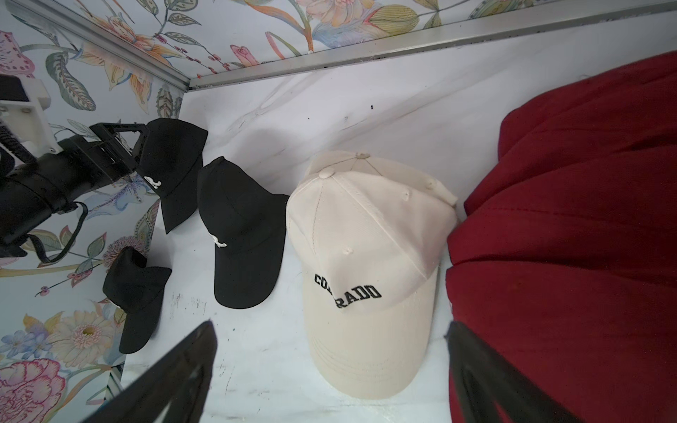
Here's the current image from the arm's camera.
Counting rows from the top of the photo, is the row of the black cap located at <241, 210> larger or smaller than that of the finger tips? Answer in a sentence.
The row number is smaller for the black cap located at <241, 210>.
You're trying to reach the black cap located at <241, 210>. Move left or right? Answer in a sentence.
The black cap located at <241, 210> lies to the gripper's left.
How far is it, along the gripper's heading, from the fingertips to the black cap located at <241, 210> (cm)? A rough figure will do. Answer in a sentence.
The remaining forward travel before the fingers are even with the black cap located at <241, 210> is 22 centimetres.
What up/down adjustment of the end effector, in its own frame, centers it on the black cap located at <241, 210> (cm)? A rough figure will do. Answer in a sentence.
The up/down move of the end effector in its own frame that lines it up with the black cap located at <241, 210> is 6 centimetres down.
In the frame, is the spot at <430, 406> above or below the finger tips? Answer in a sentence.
In the frame, the spot at <430, 406> is below the finger tips.
